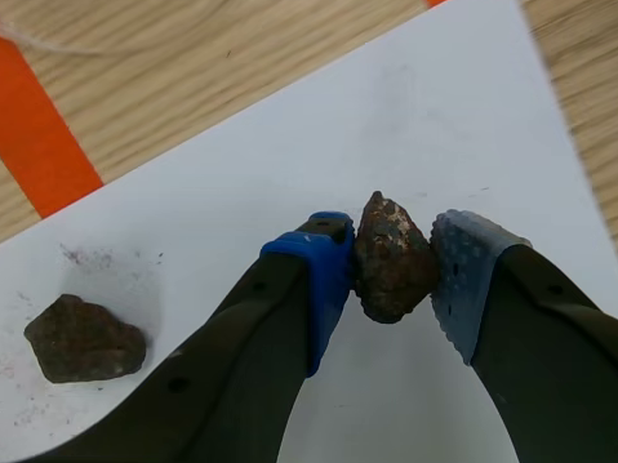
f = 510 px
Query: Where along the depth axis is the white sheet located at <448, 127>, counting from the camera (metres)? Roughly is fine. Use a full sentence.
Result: The white sheet located at <448, 127> sits 0.13 metres from the camera.
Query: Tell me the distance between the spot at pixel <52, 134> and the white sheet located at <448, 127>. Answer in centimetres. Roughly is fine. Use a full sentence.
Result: The estimated distance from the white sheet located at <448, 127> to the spot at pixel <52, 134> is 10 centimetres.
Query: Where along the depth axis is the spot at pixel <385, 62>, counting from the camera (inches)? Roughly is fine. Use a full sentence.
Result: The z-distance from the camera to the spot at pixel <385, 62> is 5 inches.
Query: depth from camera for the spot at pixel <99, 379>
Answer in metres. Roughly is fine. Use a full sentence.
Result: Along the camera's viewing axis, the spot at pixel <99, 379> is 0.14 metres out.
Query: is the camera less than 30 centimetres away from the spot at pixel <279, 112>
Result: Yes.
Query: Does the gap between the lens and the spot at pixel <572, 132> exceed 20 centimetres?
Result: No.
